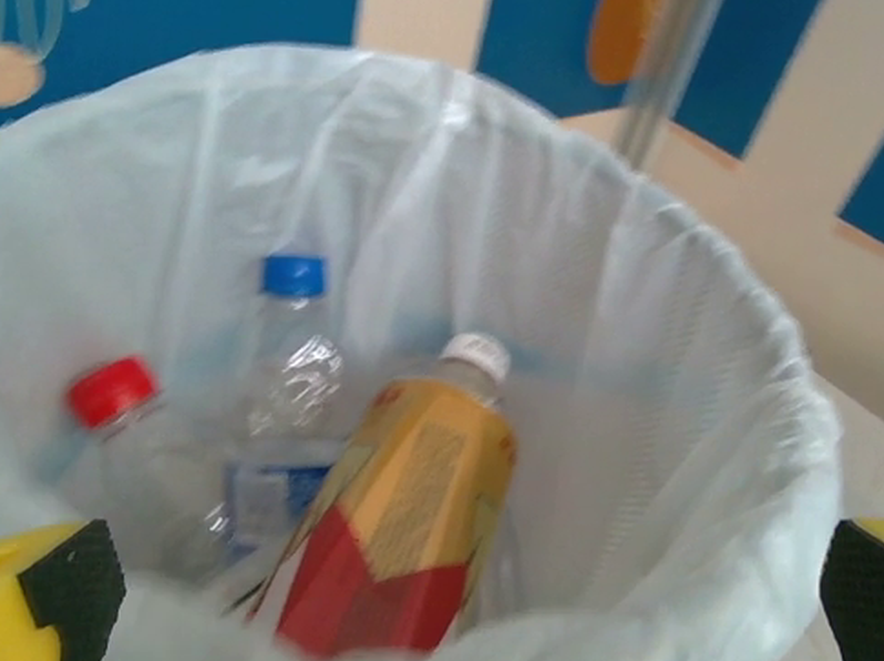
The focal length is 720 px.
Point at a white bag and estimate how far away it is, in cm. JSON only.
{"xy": [638, 310], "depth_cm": 28.5}
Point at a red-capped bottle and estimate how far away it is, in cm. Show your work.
Pixel: (117, 403)
Endpoints: (120, 359), (198, 583)
Size in the image = sqrt((198 - 120)**2 + (583 - 359)**2) = 237 px
Real size ~ 9.1 cm
Depth = focal length * real size / size in the image = 720 * 9.1 / 237 = 27.6 cm
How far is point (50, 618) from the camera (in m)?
0.08
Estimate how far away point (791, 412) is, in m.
0.20
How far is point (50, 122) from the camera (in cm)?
23.5
